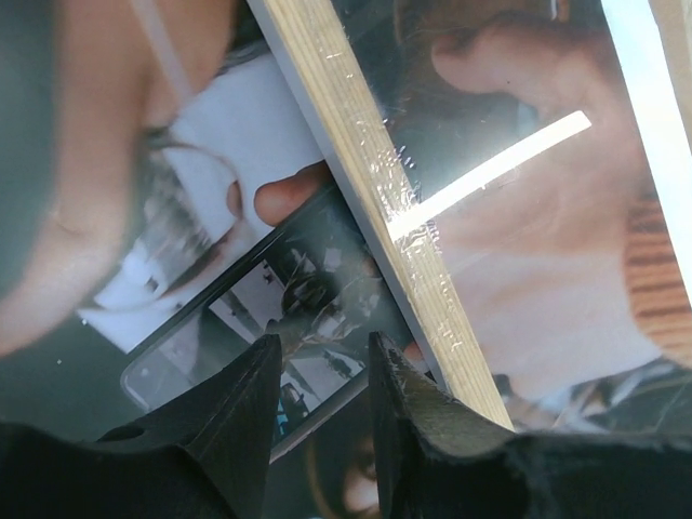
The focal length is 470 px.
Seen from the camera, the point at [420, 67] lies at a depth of 6 inches.
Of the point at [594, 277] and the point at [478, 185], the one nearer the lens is the point at [478, 185].
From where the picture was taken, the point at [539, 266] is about 7 inches away.
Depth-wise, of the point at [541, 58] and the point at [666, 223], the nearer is the point at [541, 58].
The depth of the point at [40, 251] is 5 inches.
